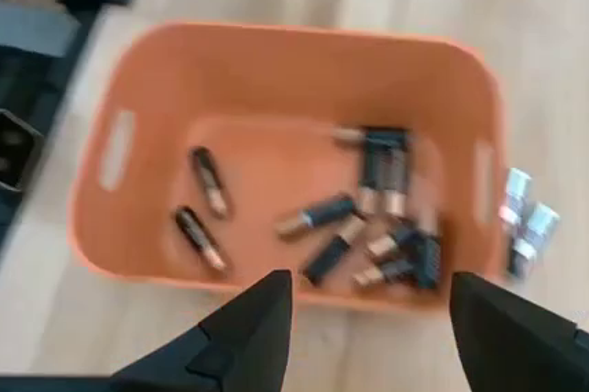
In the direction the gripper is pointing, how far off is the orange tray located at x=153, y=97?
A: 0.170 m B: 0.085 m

A

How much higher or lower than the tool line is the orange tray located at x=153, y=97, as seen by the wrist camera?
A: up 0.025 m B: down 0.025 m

A

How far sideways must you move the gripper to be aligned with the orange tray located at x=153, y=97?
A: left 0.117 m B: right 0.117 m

A

